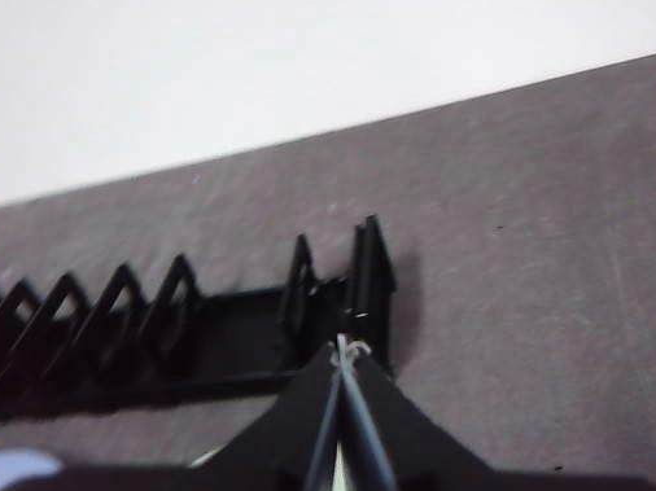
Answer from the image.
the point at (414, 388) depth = 430 mm
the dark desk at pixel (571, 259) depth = 481 mm
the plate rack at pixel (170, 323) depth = 523 mm
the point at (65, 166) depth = 875 mm
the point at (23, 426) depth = 517 mm
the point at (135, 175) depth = 867 mm
